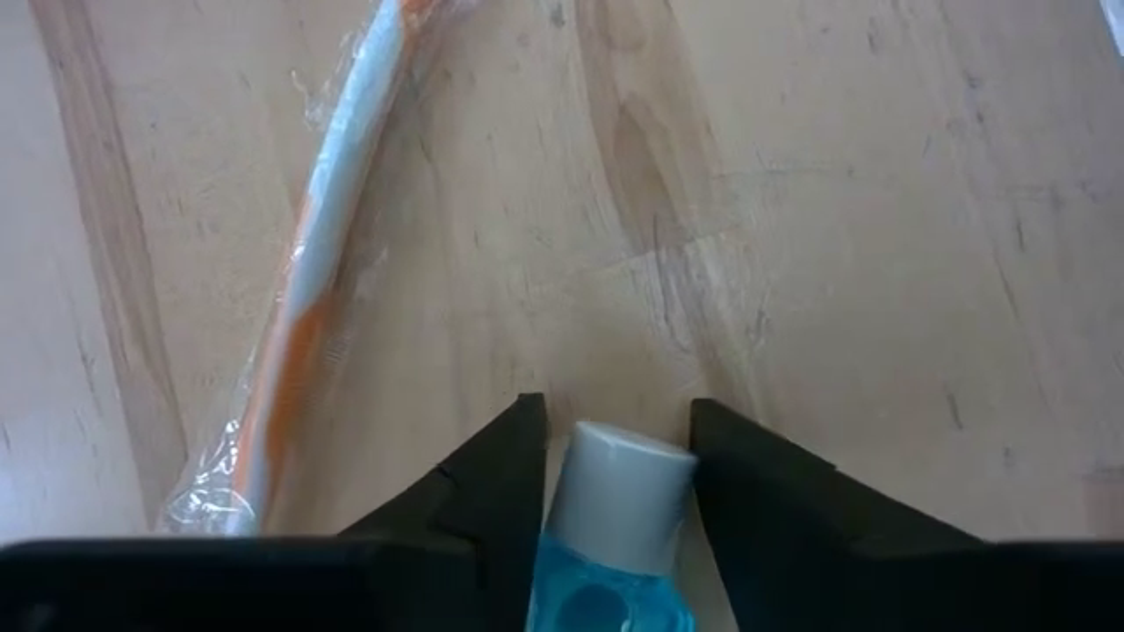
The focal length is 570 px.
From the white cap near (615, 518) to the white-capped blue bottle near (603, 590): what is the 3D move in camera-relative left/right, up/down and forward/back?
0.2 centimetres to the left, 1.3 centimetres down, 0.3 centimetres forward.
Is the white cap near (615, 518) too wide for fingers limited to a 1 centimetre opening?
Yes.
